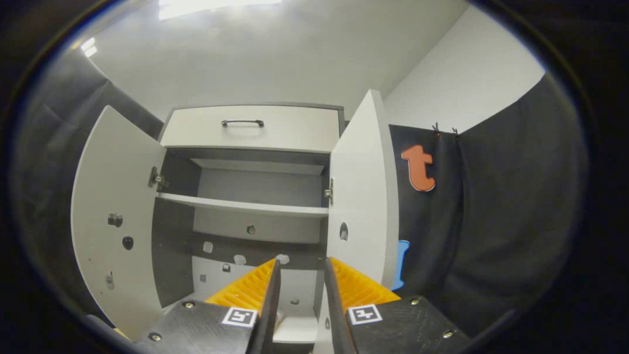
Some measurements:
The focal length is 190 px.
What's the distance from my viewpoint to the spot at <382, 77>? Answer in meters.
Depth: 1.855 meters.

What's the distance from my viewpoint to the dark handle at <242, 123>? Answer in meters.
Depth: 0.432 meters.

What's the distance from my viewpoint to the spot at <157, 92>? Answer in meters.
Depth: 1.591 meters.

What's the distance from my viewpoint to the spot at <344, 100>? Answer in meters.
Depth: 2.304 meters.

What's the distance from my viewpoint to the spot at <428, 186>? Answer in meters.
Depth: 0.814 meters.

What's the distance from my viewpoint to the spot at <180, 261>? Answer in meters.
Depth: 0.463 meters.

